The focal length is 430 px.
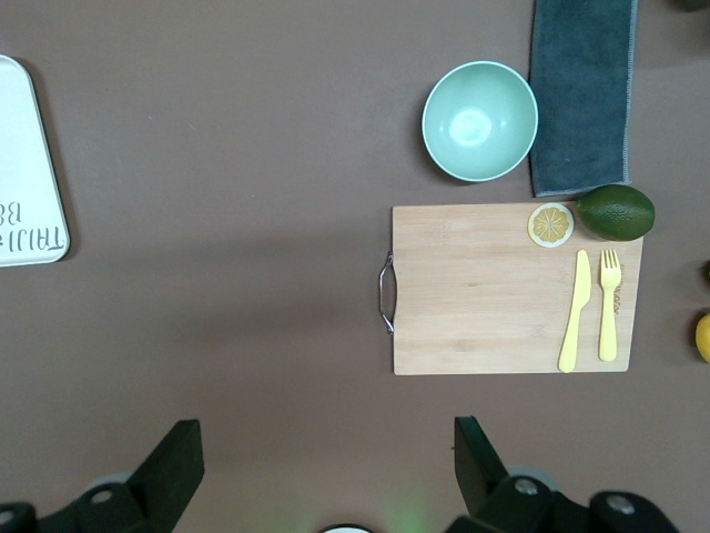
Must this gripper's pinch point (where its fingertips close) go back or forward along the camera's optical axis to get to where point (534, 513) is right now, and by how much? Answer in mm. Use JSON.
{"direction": "back", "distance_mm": 70}

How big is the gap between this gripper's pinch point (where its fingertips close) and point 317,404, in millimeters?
488

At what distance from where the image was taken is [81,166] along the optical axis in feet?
1.86

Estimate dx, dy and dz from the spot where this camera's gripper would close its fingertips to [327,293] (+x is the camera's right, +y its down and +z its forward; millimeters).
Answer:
(-30, -25, 430)

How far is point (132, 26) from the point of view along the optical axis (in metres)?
0.53

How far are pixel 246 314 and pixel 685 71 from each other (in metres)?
0.64

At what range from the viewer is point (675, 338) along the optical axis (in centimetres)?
59.2

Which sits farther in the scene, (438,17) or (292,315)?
(292,315)

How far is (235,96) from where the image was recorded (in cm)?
54.1

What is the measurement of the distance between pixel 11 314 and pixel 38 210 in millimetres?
163

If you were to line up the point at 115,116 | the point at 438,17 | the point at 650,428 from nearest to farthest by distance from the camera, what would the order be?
the point at 438,17, the point at 115,116, the point at 650,428

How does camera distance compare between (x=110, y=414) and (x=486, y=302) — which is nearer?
(x=486, y=302)

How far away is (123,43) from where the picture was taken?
532mm

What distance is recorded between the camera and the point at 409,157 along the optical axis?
0.55 meters

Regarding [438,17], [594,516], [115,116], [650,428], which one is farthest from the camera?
[650,428]

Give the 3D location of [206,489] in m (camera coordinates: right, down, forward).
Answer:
(-0.235, 0.344, 0.664)

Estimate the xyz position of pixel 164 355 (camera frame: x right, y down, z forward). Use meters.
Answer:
(-0.279, 0.127, 0.620)

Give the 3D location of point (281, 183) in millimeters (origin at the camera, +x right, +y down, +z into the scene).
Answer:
(-100, -111, 564)

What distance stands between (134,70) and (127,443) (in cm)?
53.6

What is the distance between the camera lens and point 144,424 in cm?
64.4

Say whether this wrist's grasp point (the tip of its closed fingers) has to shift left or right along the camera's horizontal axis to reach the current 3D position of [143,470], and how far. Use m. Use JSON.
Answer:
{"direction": "left", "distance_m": 0.047}

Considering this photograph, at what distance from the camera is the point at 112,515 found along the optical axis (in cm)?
9.6

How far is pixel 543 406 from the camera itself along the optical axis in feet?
2.03

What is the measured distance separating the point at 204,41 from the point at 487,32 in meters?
0.35

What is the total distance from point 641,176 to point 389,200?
1.070ft

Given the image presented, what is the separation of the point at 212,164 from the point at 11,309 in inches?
14.43

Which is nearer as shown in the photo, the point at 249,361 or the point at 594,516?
the point at 594,516
